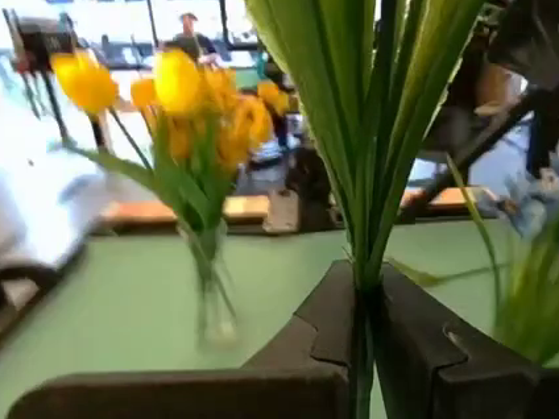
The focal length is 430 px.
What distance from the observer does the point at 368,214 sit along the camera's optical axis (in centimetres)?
8.9

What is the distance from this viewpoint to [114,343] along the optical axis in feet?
1.663

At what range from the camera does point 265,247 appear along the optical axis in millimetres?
673

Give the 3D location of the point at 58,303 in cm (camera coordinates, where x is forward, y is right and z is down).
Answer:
(58.2, -28.4, 12.2)

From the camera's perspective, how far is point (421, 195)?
670mm

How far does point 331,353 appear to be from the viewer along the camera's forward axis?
6.1 cm

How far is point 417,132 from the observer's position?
0.276ft

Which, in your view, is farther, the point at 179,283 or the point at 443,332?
the point at 179,283

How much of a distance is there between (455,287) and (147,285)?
416 millimetres

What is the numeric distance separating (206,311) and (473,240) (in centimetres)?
41.8

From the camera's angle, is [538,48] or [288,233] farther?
[288,233]

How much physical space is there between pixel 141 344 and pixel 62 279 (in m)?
0.201

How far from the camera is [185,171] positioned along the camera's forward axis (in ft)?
1.186

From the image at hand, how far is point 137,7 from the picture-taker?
385.1 centimetres

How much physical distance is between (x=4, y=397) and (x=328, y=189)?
1.532 ft

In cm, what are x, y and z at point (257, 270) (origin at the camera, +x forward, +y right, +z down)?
(61.9, -2.9, 8.8)

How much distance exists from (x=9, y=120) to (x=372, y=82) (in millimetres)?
5077

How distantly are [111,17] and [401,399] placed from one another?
14.477 feet

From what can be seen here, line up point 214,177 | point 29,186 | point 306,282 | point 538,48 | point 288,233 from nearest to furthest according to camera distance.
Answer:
point 538,48 < point 214,177 < point 306,282 < point 288,233 < point 29,186

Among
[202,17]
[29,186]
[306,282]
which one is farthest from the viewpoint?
[202,17]

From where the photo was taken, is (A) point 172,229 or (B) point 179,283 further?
(A) point 172,229

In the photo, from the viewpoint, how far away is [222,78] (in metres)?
0.336

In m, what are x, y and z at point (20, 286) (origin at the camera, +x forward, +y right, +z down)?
(0.604, -0.343, 0.103)
